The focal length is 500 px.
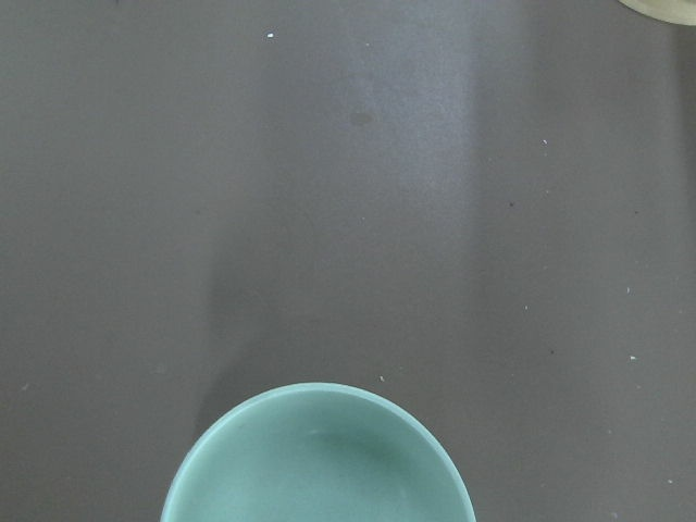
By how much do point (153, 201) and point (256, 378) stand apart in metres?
0.122

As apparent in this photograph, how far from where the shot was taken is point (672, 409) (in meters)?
0.267

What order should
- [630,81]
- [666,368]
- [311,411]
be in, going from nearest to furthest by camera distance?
1. [311,411]
2. [666,368]
3. [630,81]

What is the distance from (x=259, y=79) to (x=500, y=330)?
20.9 centimetres

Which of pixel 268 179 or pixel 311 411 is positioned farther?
pixel 268 179

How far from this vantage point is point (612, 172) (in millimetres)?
293

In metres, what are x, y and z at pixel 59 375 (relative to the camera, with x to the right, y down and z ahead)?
(-0.164, 0.066, 0.284)

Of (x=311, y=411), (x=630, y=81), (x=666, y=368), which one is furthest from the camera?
(x=630, y=81)

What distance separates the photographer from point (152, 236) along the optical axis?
29.8 centimetres

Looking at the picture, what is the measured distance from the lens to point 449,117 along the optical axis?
30.4cm

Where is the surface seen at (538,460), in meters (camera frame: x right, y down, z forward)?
(0.100, 0.106, 0.266)

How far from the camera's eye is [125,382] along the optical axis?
282 millimetres

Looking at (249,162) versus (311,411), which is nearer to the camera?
(311,411)

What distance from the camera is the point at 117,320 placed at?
0.289 metres

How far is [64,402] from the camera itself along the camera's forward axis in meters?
0.281

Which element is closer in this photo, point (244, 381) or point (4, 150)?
point (244, 381)

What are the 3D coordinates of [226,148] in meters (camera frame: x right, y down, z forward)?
(-0.075, -0.068, 0.306)

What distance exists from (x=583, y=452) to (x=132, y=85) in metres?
0.340

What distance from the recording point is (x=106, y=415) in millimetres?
279

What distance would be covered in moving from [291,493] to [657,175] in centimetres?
27.1

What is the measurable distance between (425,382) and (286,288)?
94mm

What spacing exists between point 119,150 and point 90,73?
58mm

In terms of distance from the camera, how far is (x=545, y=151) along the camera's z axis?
297 mm
